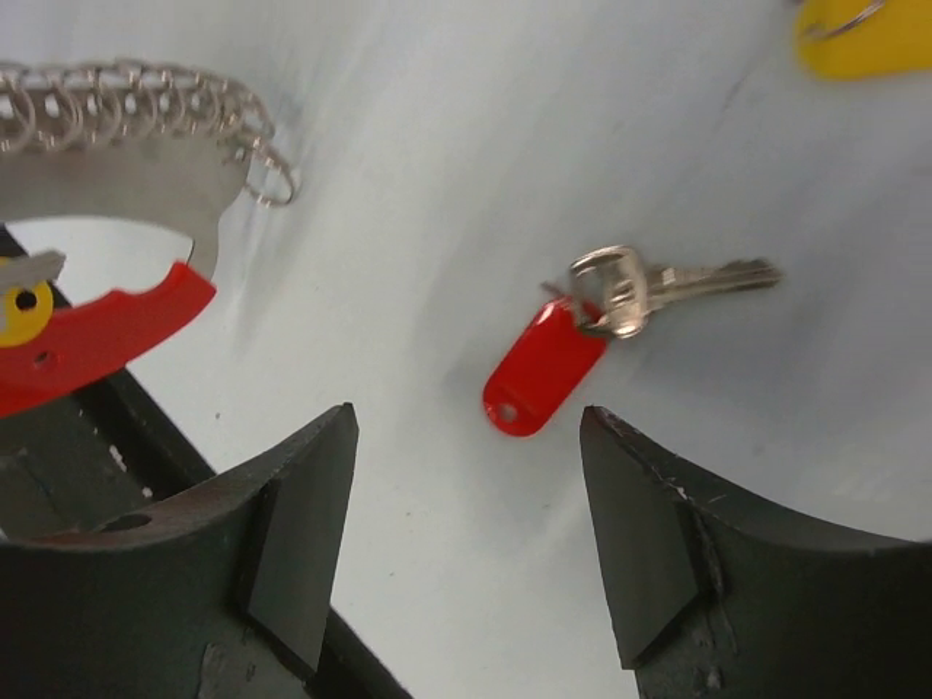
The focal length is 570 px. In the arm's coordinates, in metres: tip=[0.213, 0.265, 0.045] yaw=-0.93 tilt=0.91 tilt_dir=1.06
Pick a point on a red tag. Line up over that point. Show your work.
Red tag: pixel (551, 357)
Spot straight below the gripper: (510, 402)
Error right in the picture: about 0.013 m
Error up in the picture: about 0.014 m
Picture right, in the arm's axes = (cos(yaw), sin(yaw)) = (cos(-0.93), sin(-0.93)) = (0.598, -0.802)
Picture up, in the arm's axes = (-sin(yaw), cos(yaw)) = (0.802, 0.598)
Move = error right * picture right + error up * picture up = 0.013 * (0.598, -0.802) + 0.014 * (0.802, 0.598) = (0.019, -0.002) m
New position = tip + move = (0.213, 0.265) + (0.019, -0.002) = (0.232, 0.263) m
Distance to move = sqrt(0.019^2 + (-0.002)^2) = 0.019 m
Lined up before the move (within 0.02 m)? 0.019 < 0.02, so yes
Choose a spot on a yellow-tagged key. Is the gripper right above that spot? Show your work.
Yellow-tagged key: pixel (26, 309)
Spot straight below the gripper: (510, 402)
Error right in the picture: about -0.106 m
Error up in the picture: about 0.029 m
Picture right, in the arm's axes = (cos(yaw), sin(yaw)) = (cos(-0.93), sin(-0.93)) = (0.598, -0.802)
Picture up, in the arm's axes = (-sin(yaw), cos(yaw)) = (0.802, 0.598)
Move = error right * picture right + error up * picture up = -0.106 * (0.598, -0.802) + 0.029 * (0.802, 0.598) = (-0.040, 0.102) m
New position = tip + move = (0.213, 0.265) + (-0.040, 0.102) = (0.173, 0.367) m
Distance to move = sqrt((-0.040)^2 + 0.102^2) = 0.110 m
Lined up (within 0.02 m)? 0.110 >= 0.02, so no
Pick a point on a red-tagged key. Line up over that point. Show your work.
Red-tagged key: pixel (89, 341)
Spot straight below the gripper: (510, 402)
Error right in the picture: about -0.111 m
Error up in the picture: about 0.019 m
Picture right, in the arm's axes = (cos(yaw), sin(yaw)) = (cos(-0.93), sin(-0.93)) = (0.598, -0.802)
Picture up, in the arm's axes = (-sin(yaw), cos(yaw)) = (0.802, 0.598)
Move = error right * picture right + error up * picture up = -0.111 * (0.598, -0.802) + 0.019 * (0.802, 0.598) = (-0.051, 0.100) m
New position = tip + move = (0.213, 0.265) + (-0.051, 0.100) = (0.162, 0.365) m
Distance to move = sqrt((-0.051)^2 + 0.100^2) = 0.112 m
Lined up before the move (within 0.02 m)? 0.112 >= 0.02, so no
